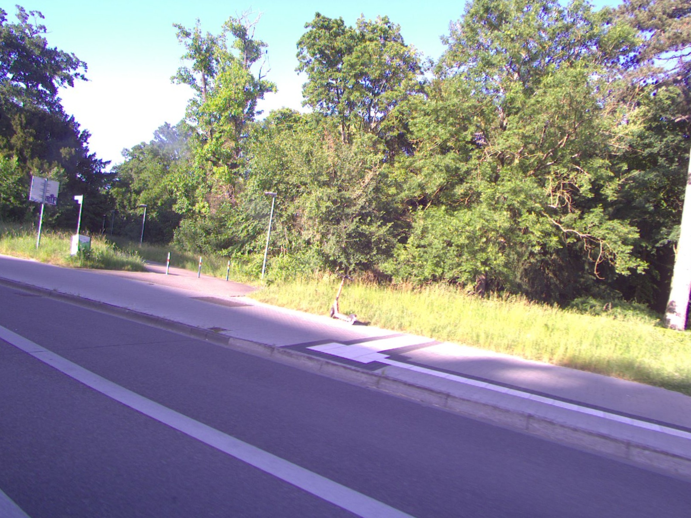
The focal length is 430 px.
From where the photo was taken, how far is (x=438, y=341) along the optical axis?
10.0 m

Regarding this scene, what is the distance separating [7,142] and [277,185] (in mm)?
28754

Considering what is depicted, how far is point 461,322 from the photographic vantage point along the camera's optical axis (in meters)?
11.7

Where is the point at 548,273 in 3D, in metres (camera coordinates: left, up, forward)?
(-18.21, -1.25, 37.54)

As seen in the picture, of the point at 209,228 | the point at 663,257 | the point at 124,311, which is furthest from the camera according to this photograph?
the point at 663,257

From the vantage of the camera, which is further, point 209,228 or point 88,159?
point 88,159

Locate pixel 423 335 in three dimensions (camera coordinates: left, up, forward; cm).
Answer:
(-194, -182, 1046)

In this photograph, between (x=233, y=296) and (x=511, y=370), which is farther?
(x=233, y=296)

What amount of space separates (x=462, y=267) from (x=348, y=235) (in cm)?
585

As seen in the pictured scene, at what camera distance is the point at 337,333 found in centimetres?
929

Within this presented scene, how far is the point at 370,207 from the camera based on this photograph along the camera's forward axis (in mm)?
24232

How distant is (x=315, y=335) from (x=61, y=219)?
37.6 metres

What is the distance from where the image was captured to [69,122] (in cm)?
4184

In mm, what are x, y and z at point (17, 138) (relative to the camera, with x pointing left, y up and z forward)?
(27729, 9747, 37226)

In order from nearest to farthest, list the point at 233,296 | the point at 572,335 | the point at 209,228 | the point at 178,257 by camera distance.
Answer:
the point at 572,335, the point at 233,296, the point at 178,257, the point at 209,228

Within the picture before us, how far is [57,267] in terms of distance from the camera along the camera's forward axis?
54.4 ft

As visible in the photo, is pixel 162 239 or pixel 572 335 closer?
pixel 572 335

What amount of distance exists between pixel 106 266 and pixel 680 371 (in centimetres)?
1970

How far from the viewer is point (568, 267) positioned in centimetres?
3098

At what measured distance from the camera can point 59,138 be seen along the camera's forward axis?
40407 mm

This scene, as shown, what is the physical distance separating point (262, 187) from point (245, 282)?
5423 mm

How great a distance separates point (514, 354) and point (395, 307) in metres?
3.63

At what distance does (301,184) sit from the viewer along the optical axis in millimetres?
23496
